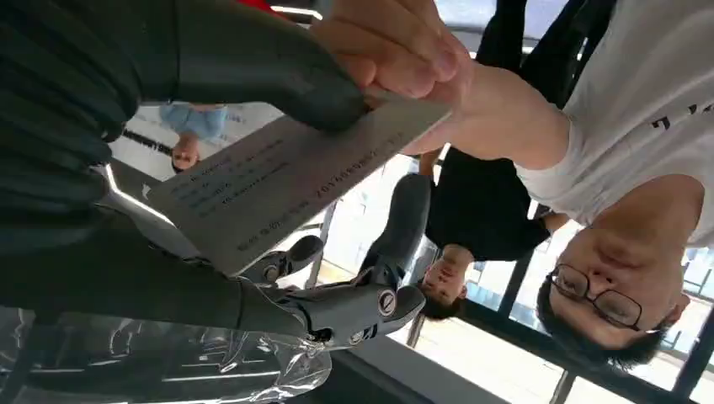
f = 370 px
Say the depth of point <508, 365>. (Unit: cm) 324.5 centimetres
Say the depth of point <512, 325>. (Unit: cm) 316.8 centimetres
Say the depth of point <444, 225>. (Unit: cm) 146.0 centimetres
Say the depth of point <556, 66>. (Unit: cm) 128.4 centimetres
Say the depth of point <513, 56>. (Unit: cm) 134.6 centimetres
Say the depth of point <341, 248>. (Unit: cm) 418.6 centimetres
